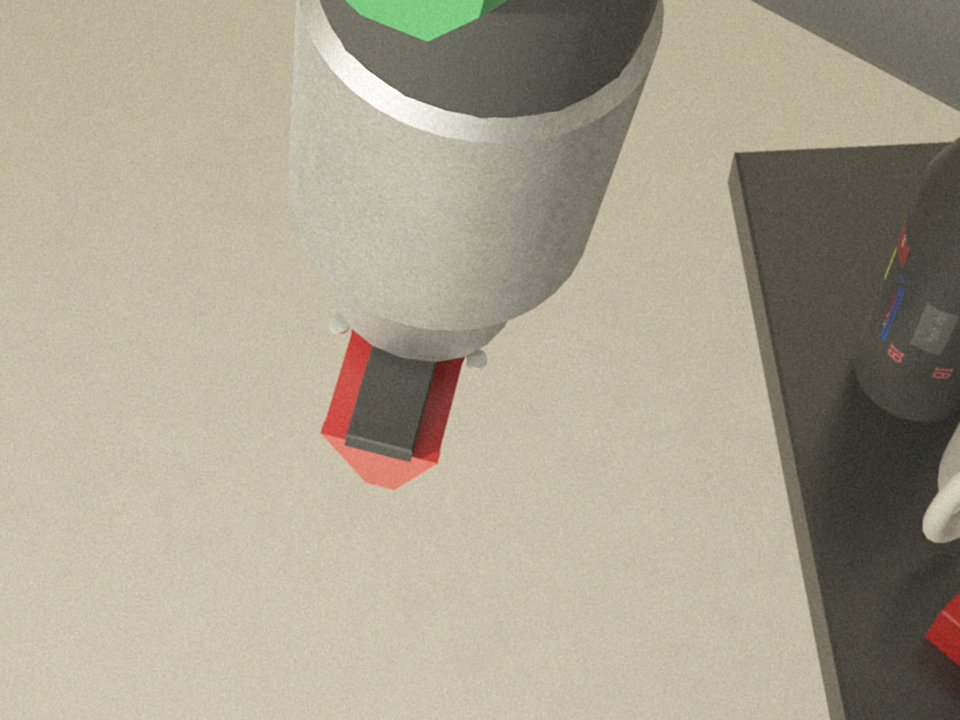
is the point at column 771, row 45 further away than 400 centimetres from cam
no

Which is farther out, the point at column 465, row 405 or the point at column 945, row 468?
the point at column 465, row 405

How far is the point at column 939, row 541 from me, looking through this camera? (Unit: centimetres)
70.3 centimetres

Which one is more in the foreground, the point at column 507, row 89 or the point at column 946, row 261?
the point at column 507, row 89

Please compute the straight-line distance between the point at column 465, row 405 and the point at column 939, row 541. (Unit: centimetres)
114.0 centimetres

